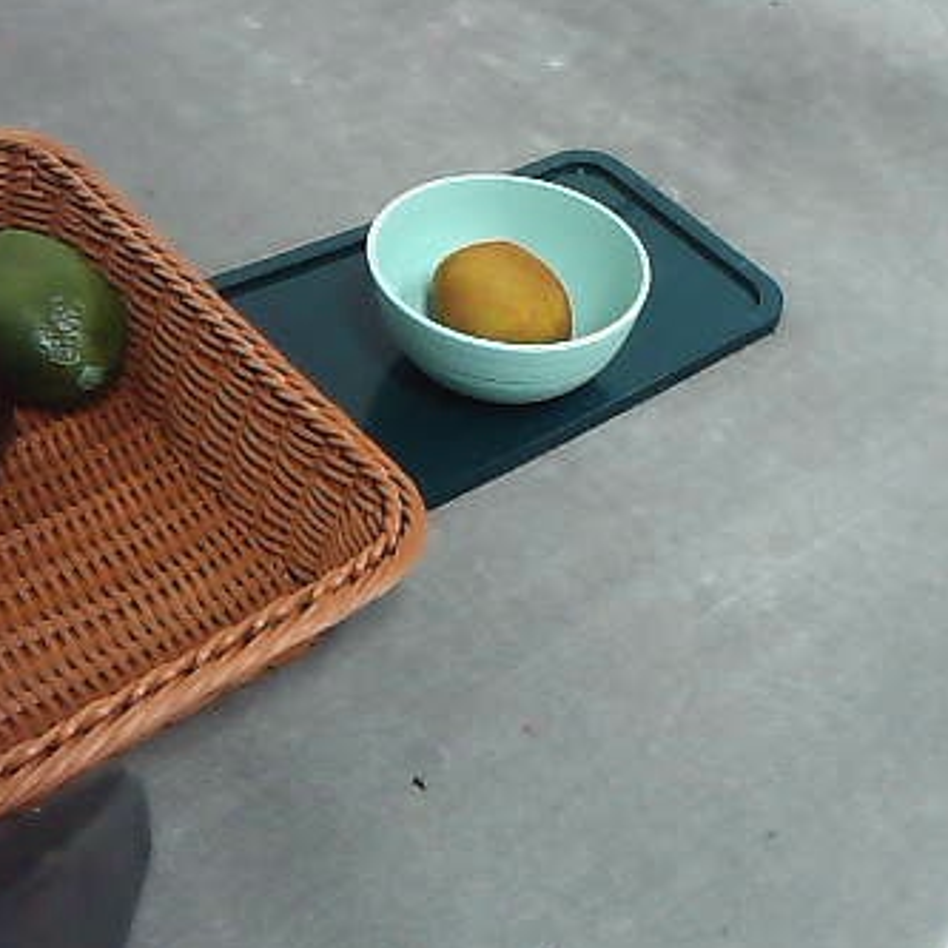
(1) How broad is the orange fruit? [cm] Number only.
Solution: 5.8
(2) what is distance between the dark flat plate at (681, 288) and the orange fruit at (502, 288)
[cm] Number only.
Solution: 12.4
(3) For this photo, is the orange fruit or the brown wicker basket closer to the camera?
Solution: brown wicker basket
